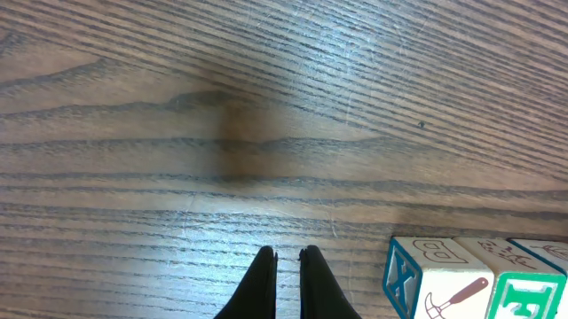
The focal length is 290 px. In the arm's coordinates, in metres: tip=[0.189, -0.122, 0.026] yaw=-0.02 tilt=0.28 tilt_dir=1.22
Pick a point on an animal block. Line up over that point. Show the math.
Animal block: at (529, 283)
Where the gripper would land: (275, 218)
Offset right in the image: about 0.099 m
Offset up in the image: about -0.018 m
Image right, in the arm's axes = (cos(yaw), sin(yaw)) = (cos(-0.02), sin(-0.02)) = (1.000, -0.020)
Image up, in the arm's axes = (-sin(yaw), cos(yaw)) = (0.020, 1.000)
Move = offset right * image right + offset up * image up = 0.099 * (1.000, -0.020) + (-0.018) * (0.020, 1.000) = (0.099, -0.020) m
Target = tip + move = (0.189, -0.122) + (0.099, -0.020) = (0.288, -0.142) m
Distance to move = sqrt(0.099^2 + (-0.020)^2) = 0.101 m
Lined up before moving (within 0.02 m)? 0.101 >= 0.02, so no
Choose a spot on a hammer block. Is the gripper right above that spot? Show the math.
Hammer block: at (437, 279)
Where the gripper would land: (275, 218)
Offset right in the image: about 0.061 m
Offset up in the image: about -0.015 m
Image right, in the arm's axes = (cos(yaw), sin(yaw)) = (cos(-0.02), sin(-0.02)) = (1.000, -0.020)
Image up, in the arm's axes = (-sin(yaw), cos(yaw)) = (0.020, 1.000)
Move = offset right * image right + offset up * image up = 0.061 * (1.000, -0.020) + (-0.015) * (0.020, 1.000) = (0.061, -0.016) m
Target = tip + move = (0.189, -0.122) + (0.061, -0.016) = (0.250, -0.138) m
Distance to move = sqrt(0.061^2 + (-0.016)^2) = 0.063 m
Lined up (within 0.02 m)? 0.063 >= 0.02, so no
